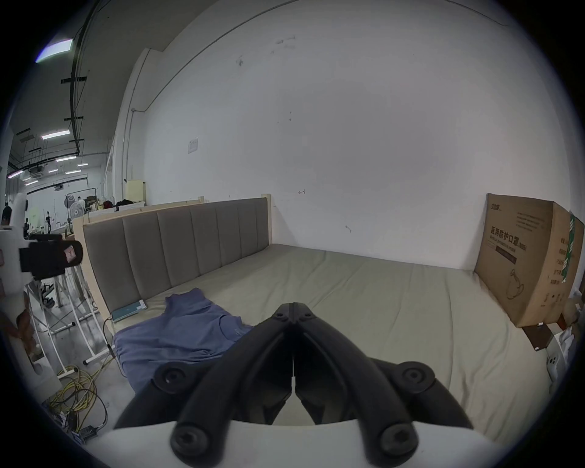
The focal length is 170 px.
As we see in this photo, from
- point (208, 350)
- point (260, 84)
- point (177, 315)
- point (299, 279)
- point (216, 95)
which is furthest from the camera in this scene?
point (216, 95)

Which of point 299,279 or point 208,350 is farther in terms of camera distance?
point 299,279

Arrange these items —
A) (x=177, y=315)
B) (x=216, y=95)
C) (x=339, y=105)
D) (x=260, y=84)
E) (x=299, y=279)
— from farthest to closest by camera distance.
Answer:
(x=216, y=95)
(x=260, y=84)
(x=339, y=105)
(x=299, y=279)
(x=177, y=315)

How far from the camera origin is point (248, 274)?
2.701 feet

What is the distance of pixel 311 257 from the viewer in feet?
3.388

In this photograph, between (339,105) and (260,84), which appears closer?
(339,105)

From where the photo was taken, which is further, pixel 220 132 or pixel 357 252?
pixel 220 132

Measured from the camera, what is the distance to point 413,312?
48.2cm

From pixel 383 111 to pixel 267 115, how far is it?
85.5cm

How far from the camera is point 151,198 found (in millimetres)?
2612

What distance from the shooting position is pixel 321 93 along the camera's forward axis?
0.925 meters

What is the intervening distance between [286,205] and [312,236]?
0.970 feet

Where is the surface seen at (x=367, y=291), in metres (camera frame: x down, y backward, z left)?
(0.238, -0.652, -0.314)

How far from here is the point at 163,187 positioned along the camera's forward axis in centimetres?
221.3

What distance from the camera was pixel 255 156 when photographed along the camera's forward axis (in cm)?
127.8

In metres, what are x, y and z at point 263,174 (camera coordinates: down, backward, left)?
(-0.466, -1.284, 0.226)

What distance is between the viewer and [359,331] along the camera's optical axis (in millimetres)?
443

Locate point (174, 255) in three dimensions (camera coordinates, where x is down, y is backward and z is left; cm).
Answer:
(9.4, -65.1, 52.5)

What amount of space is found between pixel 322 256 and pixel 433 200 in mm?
766

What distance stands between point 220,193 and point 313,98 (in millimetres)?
1173

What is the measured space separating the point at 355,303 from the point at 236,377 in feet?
2.065

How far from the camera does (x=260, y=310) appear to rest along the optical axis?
1.808ft

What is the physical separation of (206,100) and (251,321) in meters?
2.203
